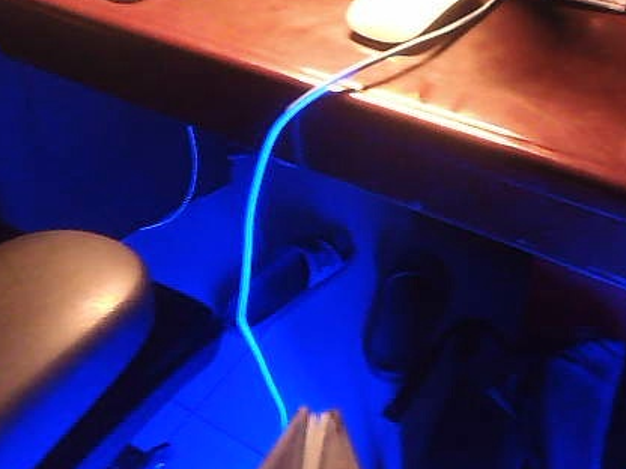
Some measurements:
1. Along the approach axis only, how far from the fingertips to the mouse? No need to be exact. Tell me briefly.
38 centimeters or so.
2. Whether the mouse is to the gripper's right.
Yes.
